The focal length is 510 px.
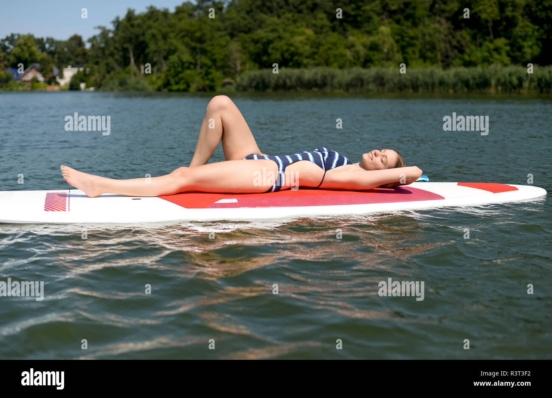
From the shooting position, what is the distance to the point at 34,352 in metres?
3.37

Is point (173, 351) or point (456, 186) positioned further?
point (456, 186)

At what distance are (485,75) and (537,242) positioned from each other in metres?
36.6

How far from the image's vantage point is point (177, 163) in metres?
11.1

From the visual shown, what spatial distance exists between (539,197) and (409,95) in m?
34.4

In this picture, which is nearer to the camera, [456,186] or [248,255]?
[248,255]

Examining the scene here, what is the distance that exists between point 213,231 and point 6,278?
6.91 ft

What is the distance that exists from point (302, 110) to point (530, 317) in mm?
24882

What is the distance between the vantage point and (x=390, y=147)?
13.8 metres

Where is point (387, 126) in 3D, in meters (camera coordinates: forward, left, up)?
(19.16, -4.22, 2.75)

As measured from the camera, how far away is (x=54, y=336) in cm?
356

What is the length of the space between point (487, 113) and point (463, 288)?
814 inches

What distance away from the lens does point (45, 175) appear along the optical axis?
9.53 meters

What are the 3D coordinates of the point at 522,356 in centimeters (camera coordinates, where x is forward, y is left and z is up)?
(336, -163, -104)

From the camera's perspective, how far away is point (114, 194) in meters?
6.34

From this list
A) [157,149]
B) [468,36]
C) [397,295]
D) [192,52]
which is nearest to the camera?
[397,295]

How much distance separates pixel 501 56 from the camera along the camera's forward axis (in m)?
57.4

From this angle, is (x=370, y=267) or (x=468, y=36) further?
(x=468, y=36)

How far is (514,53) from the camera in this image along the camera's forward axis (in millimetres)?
57688

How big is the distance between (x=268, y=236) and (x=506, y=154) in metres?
8.55

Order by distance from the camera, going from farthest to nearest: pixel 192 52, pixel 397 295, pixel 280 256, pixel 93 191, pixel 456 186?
1. pixel 192 52
2. pixel 456 186
3. pixel 93 191
4. pixel 280 256
5. pixel 397 295

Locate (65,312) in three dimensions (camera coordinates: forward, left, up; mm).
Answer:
(3848, 1597, -857)

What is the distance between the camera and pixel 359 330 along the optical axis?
363 cm
